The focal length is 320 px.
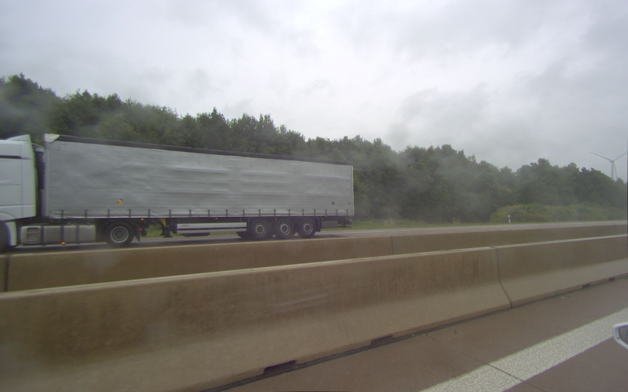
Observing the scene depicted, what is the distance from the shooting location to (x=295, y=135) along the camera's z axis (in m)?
65.9

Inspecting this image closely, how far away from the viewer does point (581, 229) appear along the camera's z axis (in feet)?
37.5

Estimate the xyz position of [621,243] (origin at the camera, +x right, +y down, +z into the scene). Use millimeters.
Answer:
(6932, 988, 7320)

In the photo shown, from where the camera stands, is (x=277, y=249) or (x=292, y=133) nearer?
(x=277, y=249)

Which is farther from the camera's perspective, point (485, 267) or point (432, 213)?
point (432, 213)

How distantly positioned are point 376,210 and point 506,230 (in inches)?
378

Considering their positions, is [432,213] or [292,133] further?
[292,133]

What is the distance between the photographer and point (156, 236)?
4531mm

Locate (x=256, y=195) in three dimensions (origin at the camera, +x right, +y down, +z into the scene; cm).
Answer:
(-288, -12, 1546)

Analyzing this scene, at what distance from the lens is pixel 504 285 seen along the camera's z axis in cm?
471

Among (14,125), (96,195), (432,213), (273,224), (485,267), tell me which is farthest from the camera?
(432,213)

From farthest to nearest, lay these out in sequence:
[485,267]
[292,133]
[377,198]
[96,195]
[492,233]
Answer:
1. [292,133]
2. [377,198]
3. [96,195]
4. [492,233]
5. [485,267]

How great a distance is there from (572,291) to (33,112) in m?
49.0

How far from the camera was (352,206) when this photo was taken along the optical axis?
18.4 m

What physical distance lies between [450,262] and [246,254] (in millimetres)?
3011

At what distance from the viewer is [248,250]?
17.1 ft

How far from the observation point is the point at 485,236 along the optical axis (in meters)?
8.40

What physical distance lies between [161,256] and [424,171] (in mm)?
63733

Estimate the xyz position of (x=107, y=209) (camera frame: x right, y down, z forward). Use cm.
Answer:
(-793, 41, 1223)

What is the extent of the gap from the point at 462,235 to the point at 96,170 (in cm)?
1279

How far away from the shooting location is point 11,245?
12704 millimetres

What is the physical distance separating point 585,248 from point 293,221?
1177cm

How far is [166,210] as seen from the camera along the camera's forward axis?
13277 millimetres
